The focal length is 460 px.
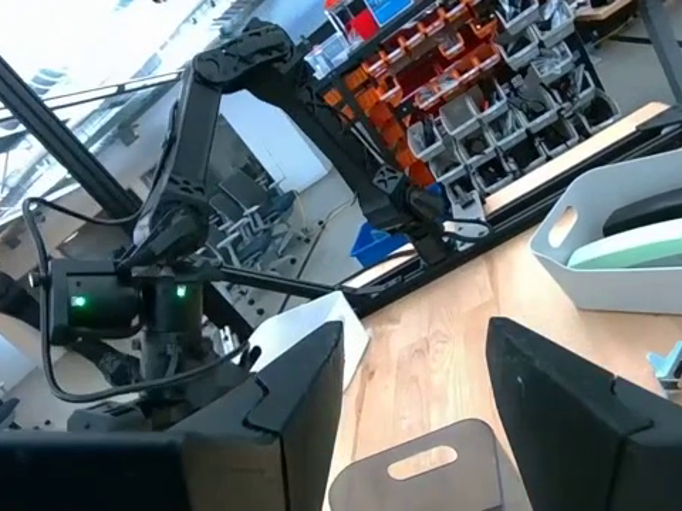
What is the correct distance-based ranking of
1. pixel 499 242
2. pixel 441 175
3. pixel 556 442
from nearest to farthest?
pixel 556 442 < pixel 499 242 < pixel 441 175

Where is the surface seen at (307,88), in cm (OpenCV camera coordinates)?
(-4.1, -21.2, 59.0)

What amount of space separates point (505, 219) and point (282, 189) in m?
4.471

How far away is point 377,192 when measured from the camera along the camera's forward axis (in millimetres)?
630

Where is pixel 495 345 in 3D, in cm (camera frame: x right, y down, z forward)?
(3.4, 2.0, 9.8)

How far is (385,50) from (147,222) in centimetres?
203.3

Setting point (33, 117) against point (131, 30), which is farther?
point (131, 30)

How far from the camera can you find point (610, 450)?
0.192 ft

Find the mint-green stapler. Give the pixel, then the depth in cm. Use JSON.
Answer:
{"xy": [635, 244], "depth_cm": 38.5}

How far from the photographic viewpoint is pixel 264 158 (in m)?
4.934

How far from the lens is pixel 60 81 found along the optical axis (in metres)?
4.116

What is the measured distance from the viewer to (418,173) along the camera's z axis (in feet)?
7.903

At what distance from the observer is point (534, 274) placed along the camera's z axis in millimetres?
541

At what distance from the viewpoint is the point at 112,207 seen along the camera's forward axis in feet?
2.331

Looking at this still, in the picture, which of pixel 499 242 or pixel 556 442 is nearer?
pixel 556 442

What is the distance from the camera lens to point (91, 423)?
0.383m

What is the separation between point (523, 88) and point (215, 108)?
76.72 inches

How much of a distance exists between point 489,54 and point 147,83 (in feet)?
12.102
